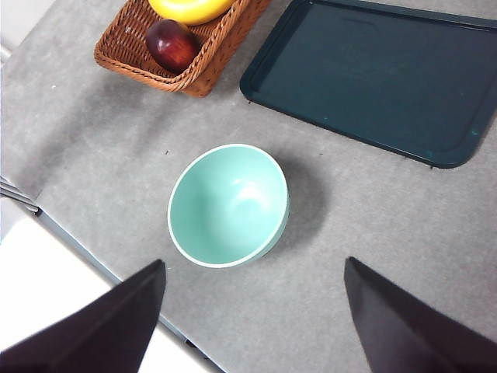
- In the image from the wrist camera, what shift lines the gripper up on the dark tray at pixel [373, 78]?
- 12.6 cm right, 4.3 cm up
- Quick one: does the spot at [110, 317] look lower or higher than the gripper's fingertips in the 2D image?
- lower
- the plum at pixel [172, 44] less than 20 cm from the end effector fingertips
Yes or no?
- no
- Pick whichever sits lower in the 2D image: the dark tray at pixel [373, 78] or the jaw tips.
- the jaw tips
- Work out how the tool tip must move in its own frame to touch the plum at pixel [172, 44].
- 10.1 cm left, 7.7 cm up, 36.2 cm forward
